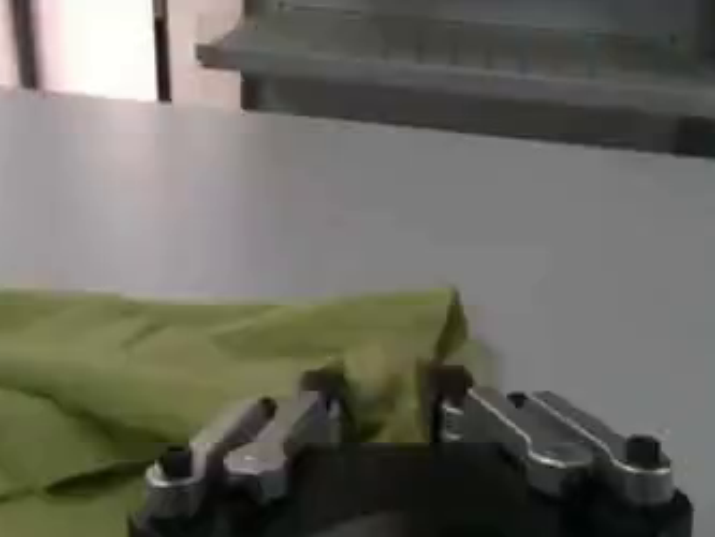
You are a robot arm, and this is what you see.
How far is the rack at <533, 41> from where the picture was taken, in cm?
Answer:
130.2 cm
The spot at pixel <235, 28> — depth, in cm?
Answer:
125.6 cm
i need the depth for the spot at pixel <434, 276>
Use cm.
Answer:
38.0 cm
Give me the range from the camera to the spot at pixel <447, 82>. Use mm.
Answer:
1103 mm
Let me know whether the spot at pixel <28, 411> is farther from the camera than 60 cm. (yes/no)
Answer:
no
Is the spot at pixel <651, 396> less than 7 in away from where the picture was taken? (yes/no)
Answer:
no
